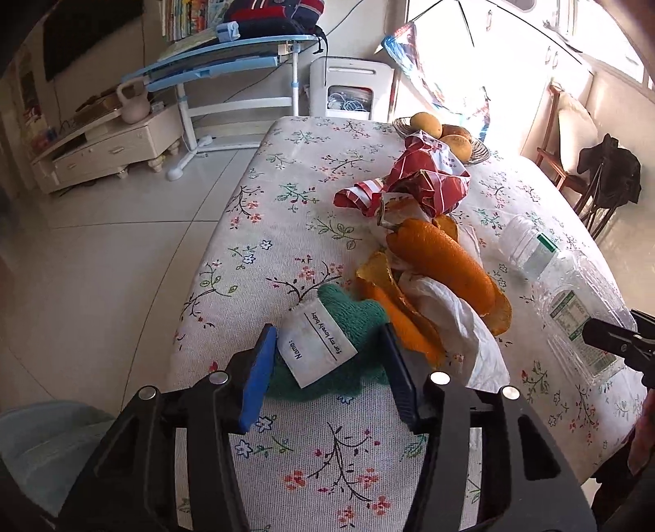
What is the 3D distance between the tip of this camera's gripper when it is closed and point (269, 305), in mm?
39

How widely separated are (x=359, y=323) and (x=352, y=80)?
1.093 m

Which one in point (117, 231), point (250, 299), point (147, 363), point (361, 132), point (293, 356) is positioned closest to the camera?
point (293, 356)

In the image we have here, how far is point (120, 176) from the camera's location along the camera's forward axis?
101.4cm

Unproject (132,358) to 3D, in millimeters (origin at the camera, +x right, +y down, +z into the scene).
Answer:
(-526, 251, 501)

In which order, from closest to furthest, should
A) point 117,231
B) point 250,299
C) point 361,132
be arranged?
point 250,299
point 361,132
point 117,231

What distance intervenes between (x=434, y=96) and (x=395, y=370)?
3.706ft

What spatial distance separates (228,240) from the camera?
17.9 centimetres

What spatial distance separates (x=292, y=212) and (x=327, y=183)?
0.053 meters

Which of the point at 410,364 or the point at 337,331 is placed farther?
the point at 337,331

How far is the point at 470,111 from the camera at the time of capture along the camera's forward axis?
2.737 feet

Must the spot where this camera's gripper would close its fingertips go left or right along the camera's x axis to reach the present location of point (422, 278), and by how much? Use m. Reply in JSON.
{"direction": "right", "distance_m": 0.055}

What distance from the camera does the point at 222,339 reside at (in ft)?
0.430

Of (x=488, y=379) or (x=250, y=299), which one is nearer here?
(x=488, y=379)

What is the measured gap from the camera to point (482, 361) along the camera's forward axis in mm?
99

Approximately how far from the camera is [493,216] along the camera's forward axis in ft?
0.722

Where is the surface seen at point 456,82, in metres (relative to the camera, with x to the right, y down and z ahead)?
(0.559, -0.784, 0.759)

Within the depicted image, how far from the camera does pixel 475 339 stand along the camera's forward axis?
105mm

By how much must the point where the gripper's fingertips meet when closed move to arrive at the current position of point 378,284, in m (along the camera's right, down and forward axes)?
(0.030, -0.024, 0.012)

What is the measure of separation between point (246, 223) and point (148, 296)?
0.655 metres

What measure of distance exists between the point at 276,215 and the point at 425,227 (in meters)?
0.115

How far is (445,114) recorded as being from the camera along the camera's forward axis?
865 millimetres

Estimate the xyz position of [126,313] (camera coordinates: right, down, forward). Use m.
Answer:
(-0.605, 0.145, 0.579)

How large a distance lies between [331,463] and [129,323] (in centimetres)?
75.1

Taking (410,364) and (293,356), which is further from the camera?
(293,356)

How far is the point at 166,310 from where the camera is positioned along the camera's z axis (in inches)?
23.62

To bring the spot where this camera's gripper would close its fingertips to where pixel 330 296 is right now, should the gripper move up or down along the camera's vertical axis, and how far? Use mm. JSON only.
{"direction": "up", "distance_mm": 20}
